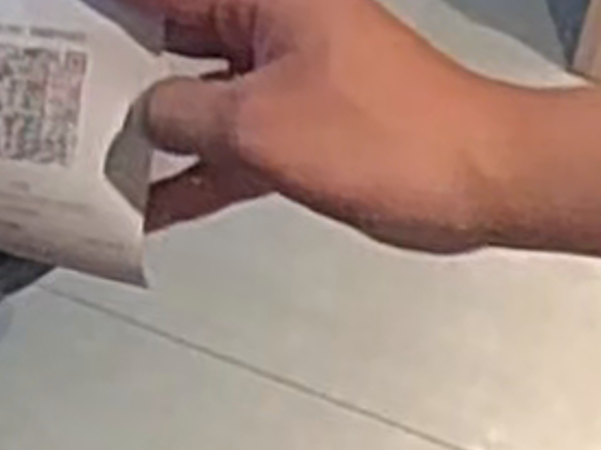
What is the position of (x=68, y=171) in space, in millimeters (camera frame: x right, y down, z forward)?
(-71, -16, 508)

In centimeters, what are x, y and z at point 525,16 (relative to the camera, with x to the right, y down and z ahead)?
(25.1, -23.2, 185.5)

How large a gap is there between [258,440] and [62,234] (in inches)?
39.02

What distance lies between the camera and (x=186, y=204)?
1.668ft

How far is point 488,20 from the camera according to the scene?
6.000 feet

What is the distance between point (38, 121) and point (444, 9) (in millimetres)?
1351

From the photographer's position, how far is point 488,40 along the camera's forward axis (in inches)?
71.55

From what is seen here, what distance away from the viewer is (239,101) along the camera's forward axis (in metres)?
0.45

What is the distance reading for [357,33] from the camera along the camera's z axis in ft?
1.51

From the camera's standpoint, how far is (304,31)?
1.513ft

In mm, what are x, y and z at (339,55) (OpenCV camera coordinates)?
(11, -46, 457)

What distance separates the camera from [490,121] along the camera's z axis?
1.471 ft

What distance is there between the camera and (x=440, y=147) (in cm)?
44.7

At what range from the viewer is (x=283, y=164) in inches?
17.79

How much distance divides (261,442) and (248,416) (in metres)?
0.03
